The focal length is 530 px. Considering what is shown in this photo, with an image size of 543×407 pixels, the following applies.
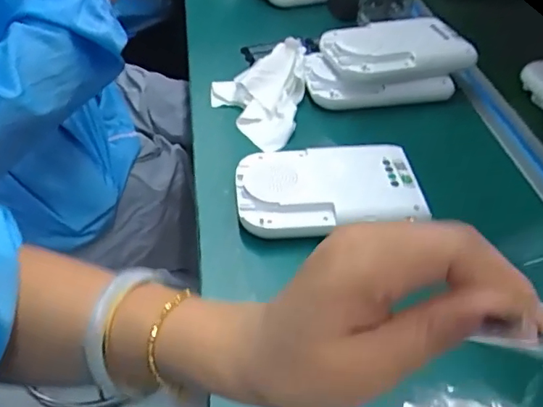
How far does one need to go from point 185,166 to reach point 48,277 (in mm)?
508

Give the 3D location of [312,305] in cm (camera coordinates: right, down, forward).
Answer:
(1.6, 3.8, 19.9)

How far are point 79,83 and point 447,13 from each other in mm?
436

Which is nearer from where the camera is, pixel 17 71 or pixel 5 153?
pixel 17 71

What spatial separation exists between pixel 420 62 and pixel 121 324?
1.358ft

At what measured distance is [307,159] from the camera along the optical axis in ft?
1.525

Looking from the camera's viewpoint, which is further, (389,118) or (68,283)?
(389,118)

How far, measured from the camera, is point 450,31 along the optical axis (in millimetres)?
563

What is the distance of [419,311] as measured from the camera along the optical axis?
188 mm

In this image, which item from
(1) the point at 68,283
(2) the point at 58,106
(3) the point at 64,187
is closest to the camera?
(1) the point at 68,283

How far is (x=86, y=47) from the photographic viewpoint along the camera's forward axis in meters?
0.544

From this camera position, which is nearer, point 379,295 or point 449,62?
point 379,295

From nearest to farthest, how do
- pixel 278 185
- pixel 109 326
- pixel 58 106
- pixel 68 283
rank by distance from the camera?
1. pixel 109 326
2. pixel 68 283
3. pixel 278 185
4. pixel 58 106

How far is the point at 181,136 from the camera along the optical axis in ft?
2.656

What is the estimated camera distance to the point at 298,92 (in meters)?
0.566

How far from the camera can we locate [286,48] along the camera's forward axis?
1.837 feet

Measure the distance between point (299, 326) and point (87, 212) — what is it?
563 millimetres

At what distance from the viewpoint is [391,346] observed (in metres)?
0.192

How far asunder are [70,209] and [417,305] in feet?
1.973

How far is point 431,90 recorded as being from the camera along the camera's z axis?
548 millimetres

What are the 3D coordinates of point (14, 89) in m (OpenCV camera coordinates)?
(-0.235, -0.105, 0.482)

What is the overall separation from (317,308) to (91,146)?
0.624 m

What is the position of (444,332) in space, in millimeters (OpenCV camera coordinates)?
(60, 45, 184)
